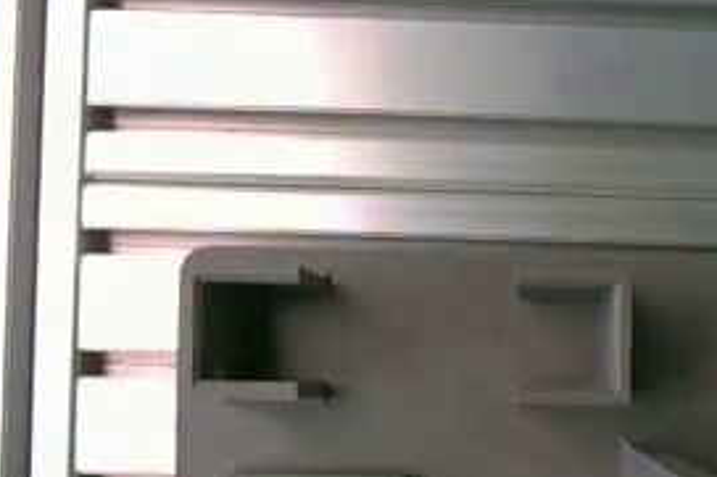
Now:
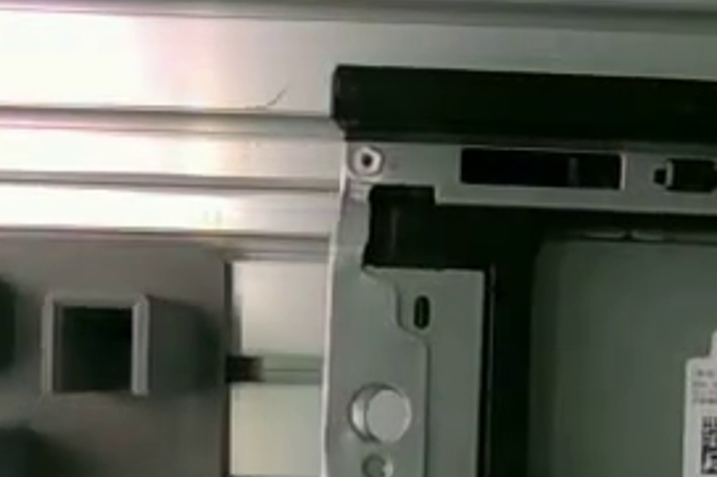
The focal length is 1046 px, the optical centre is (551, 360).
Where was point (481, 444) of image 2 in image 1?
out of view
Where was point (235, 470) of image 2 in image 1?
out of view
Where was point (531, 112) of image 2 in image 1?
out of view
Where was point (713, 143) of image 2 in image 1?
out of view
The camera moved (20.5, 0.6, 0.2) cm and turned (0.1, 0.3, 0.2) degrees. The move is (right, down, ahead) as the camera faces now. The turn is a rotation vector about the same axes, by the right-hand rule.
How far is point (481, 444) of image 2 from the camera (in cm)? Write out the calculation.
In image 1: out of view, so can't triangulate
Estimated depth ≈ 17.4 cm
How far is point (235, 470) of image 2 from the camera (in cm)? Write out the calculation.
In image 1: out of view, so can't triangulate
Estimated depth ≈ 33.9 cm
